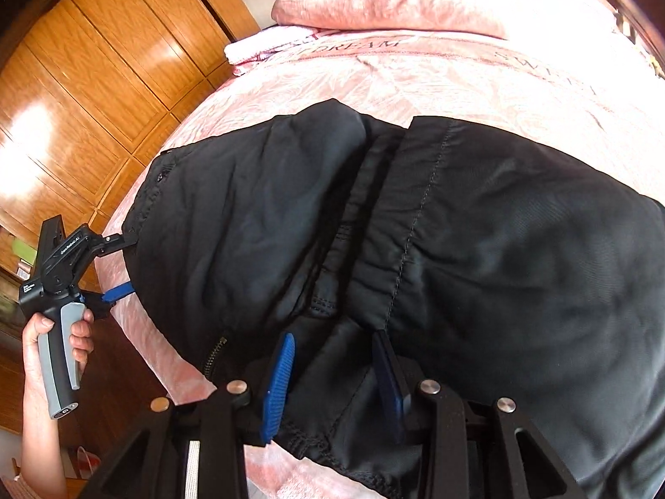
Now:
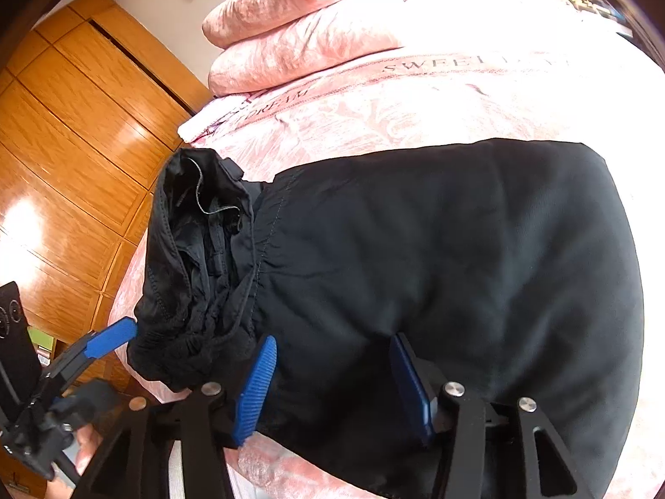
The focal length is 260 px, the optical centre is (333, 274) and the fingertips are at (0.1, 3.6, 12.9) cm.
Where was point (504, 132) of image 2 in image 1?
[624, 178]
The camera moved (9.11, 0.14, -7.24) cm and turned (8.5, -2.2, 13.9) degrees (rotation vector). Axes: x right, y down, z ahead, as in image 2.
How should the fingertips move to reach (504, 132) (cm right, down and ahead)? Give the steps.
Match in image 1: (624, 178)
Lens distortion: too large to triangulate
Estimated depth: about 19.3 cm
Right of the camera: about 17.6 cm
Down from the camera: about -14.6 cm
Offset = (right, down, depth) - fingertips = (17.6, -14.6, 19.3) - (0.1, 3.6, 12.9) = (17.5, -18.2, 6.4) cm
Would closing now pinch that exact spot? no
